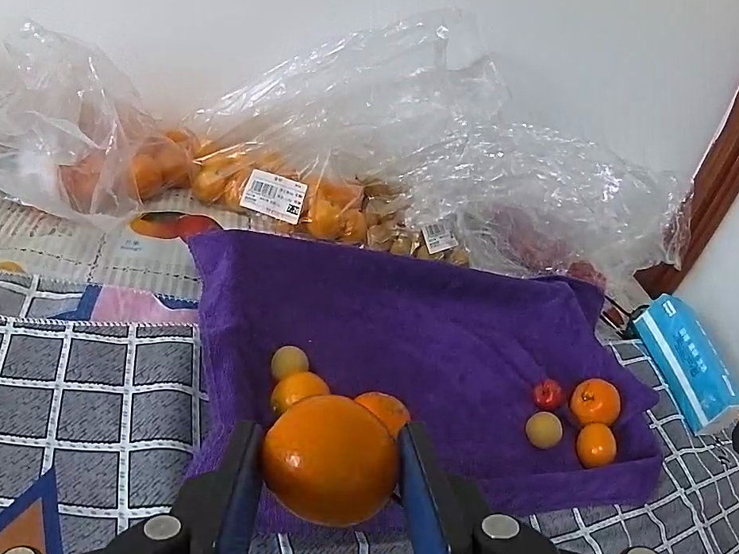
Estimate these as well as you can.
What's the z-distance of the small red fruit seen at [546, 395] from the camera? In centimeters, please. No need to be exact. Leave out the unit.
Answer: 35
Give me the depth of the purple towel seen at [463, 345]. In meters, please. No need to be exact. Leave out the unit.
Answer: 0.38
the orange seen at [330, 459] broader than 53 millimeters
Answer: Nope
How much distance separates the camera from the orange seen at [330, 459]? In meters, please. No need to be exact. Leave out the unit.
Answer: 0.10
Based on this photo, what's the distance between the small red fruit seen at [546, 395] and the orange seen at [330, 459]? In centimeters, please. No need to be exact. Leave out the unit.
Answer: 30
